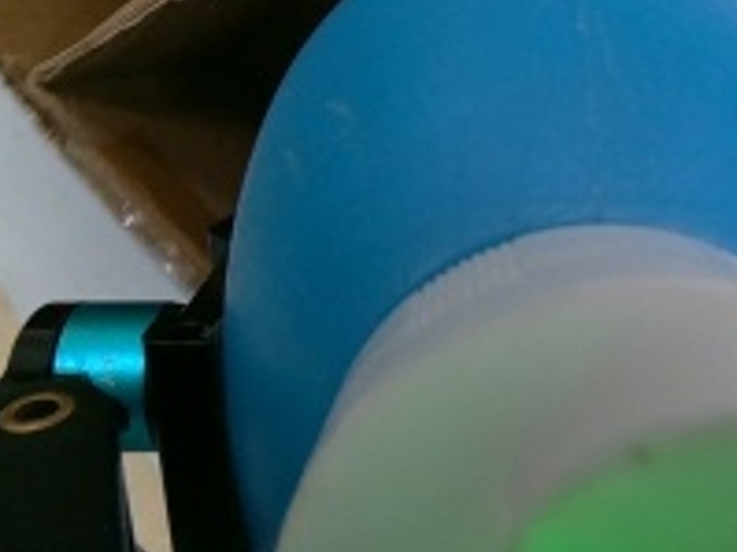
Question: Does the point at [175, 83] fall at a range of less than 420 mm from the camera?
Answer: Yes

Question: How much distance separates the camera from the point at [372, 105]? Measure in mm.
Answer: ~93 mm

Question: Compute the depth of the point at [420, 116] in camera coordinates. Measure in mm.
Answer: ~90 mm

Question: How much distance separates the camera from the point at [342, 194]? Measure in mm.
Answer: ~92 mm

Question: Checking: how far is the point at [235, 168] from my camera right now? Measure in mm.
Answer: ~201 mm

Question: The point at [235, 168] from the point at [453, 235], distance? Measure in mm.
Answer: ~126 mm

Question: The point at [453, 235] is how far from the camera? Measure in mm.
Answer: ~84 mm

